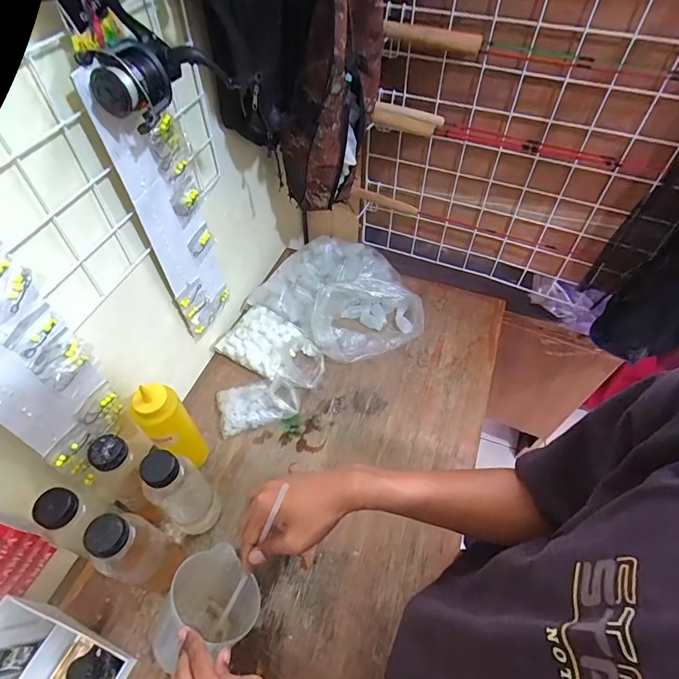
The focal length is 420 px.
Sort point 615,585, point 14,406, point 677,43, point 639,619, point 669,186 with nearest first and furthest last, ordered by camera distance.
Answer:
point 639,619, point 615,585, point 14,406, point 677,43, point 669,186

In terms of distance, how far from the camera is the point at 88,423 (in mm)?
494

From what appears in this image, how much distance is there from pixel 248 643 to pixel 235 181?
668 mm

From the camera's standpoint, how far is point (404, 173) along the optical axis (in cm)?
81.0

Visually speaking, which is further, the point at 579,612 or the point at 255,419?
the point at 255,419

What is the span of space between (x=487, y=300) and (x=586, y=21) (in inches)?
18.38

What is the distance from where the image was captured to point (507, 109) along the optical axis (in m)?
0.651

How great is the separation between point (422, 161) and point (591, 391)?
27.47 inches

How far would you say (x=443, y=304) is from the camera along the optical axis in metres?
0.866

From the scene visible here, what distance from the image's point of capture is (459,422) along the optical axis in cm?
70.6

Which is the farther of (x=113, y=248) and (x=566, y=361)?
(x=566, y=361)

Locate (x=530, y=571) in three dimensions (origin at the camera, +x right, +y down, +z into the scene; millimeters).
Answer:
(124, 151, 277)

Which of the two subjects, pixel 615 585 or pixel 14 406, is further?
pixel 14 406

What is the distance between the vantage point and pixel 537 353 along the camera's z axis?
39.03 inches

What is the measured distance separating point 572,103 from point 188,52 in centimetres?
50.9

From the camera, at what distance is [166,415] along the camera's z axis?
54.5 cm

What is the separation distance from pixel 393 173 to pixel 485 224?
201 mm

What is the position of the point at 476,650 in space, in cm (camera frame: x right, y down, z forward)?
(8.9, 20.2, 27.5)

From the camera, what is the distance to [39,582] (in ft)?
1.757

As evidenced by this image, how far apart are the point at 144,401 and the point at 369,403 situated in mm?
365

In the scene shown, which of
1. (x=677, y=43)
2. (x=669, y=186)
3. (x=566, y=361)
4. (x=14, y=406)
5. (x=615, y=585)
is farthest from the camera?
(x=566, y=361)

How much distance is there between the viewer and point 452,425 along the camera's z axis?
703 mm

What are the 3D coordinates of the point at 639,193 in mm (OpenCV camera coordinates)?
(454, -222, 651)
